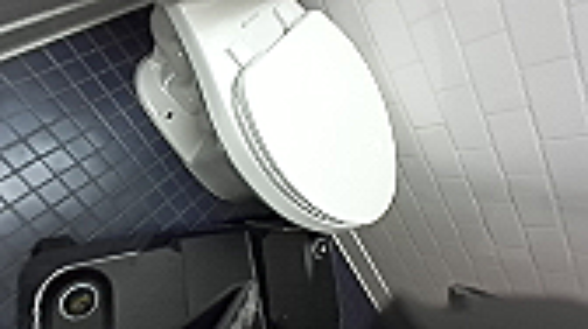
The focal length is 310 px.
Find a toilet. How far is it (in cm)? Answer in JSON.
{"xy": [260, 96], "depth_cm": 51.9}
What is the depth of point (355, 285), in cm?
135.6
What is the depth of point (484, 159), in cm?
70.4
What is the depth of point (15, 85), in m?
0.689
